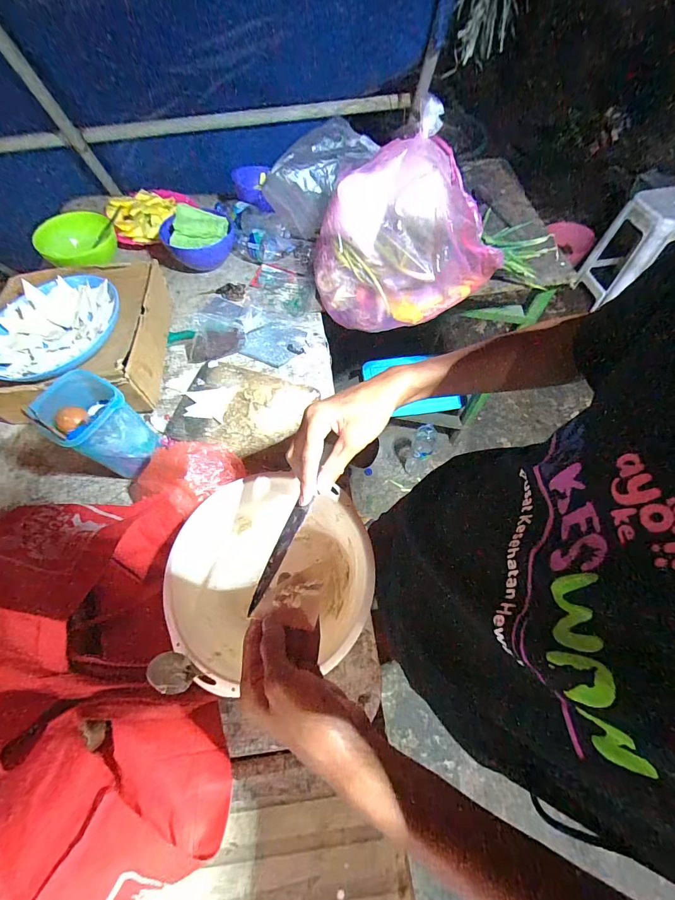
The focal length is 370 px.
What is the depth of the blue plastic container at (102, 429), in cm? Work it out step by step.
Opposite edges: (43, 390), (149, 460)
Real size ≈ 18.7 cm
Apparent size = √((149 − 43)² + (460 − 390)²) = 127 px
Depth = focal length × real size / apparent size = 370 × 18.7 / 127 = 54.5 cm
